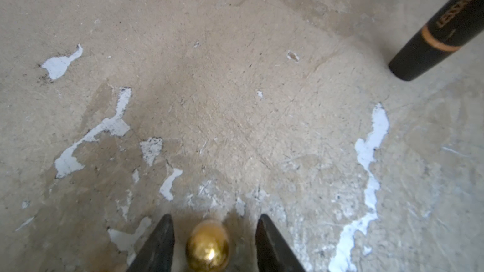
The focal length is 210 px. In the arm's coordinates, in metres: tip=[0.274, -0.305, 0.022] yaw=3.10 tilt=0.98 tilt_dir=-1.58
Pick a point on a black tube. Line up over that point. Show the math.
Black tube: at (450, 33)
Spot straight below the gripper: (217, 227)
Gap right in the picture ≈ 0.119 m
Gap up in the picture ≈ 0.079 m
Picture right, in the arm's axes = (cos(yaw), sin(yaw)) = (cos(3.10), sin(3.10)) = (-0.999, 0.042)
Picture up, in the arm's axes = (-sin(yaw), cos(yaw)) = (-0.042, -0.999)
Move = gap right × picture right + gap up × picture up = 0.119 × (-0.999, 0.042) + 0.079 × (-0.042, -0.999) = (-0.122, -0.074) m
Target = tip + move = (0.274, -0.305) + (-0.122, -0.074) = (0.152, -0.379) m
Distance to move = √((-0.122)² + (-0.074)²) = 0.143 m
Lined up already (within 0.02 m)? 0.143 ≥ 0.02, so no
